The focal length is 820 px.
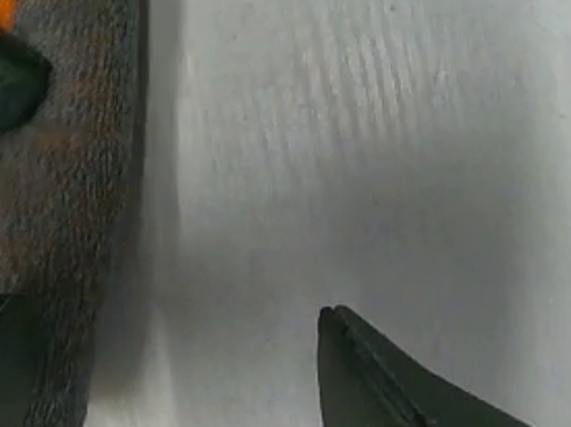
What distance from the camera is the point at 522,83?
0.513 ft

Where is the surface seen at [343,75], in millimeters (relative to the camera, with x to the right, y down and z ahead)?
(11, -27, 165)

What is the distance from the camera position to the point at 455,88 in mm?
160

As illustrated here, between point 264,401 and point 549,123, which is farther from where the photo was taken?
point 264,401

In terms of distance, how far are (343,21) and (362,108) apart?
0.018 m

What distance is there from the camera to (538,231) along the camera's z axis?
159mm

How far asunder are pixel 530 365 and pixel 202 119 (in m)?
0.083

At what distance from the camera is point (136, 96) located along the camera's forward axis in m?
0.166

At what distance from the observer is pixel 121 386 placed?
190 millimetres

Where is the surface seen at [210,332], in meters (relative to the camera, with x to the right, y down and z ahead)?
(-0.017, 0.027, 0.181)

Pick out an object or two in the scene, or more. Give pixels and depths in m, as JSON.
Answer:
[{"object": "orange towel", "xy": [48, 30], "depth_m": 0.149}]

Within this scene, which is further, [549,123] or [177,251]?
[177,251]

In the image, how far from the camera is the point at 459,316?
0.542 ft

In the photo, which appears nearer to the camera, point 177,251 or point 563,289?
point 563,289

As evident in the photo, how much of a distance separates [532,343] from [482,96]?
4.8cm

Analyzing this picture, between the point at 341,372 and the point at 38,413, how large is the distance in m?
0.063

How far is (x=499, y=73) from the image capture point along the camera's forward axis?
0.157 meters

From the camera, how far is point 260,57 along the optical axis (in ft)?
0.556
